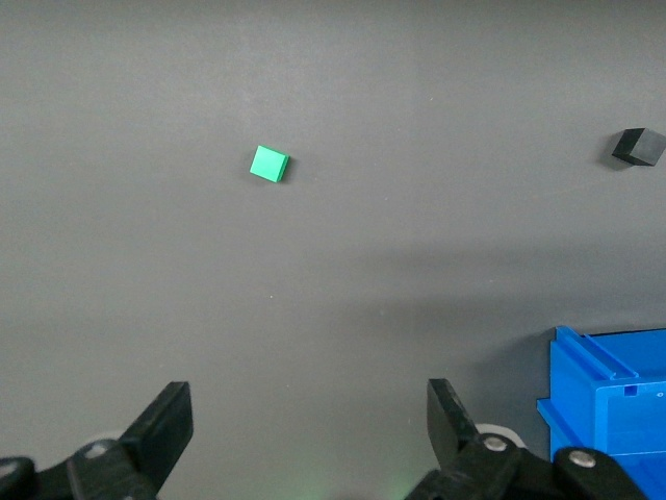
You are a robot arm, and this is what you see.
Q1. If you stuck a marker halfway between the small bright green cube at (269,164) and the black cube at (641,146), which side of the marker would the black cube at (641,146) be on, left or right?
A1. right

Q2. If the small bright green cube at (269,164) got shoved away from the black cube at (641,146), would it move to the right from the camera's view?
A2. no

